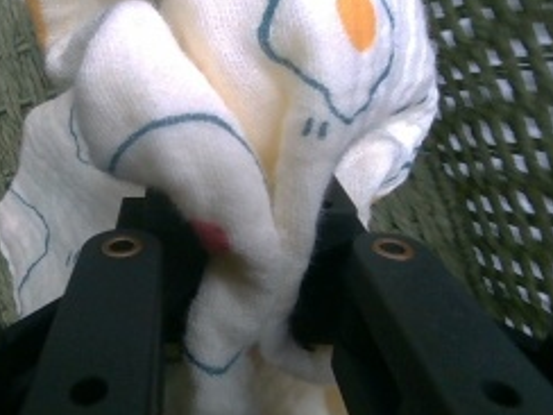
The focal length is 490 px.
Is the spot at pixel <114, 305> or the spot at pixel <531, 3> the nearer one?
the spot at pixel <114, 305>
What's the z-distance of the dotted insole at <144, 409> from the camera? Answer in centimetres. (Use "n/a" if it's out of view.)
n/a
What is the depth value of the spot at pixel <232, 168>? Answer in centimetres.
approximately 8.0 centimetres
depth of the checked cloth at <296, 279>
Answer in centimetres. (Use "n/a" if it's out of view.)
n/a
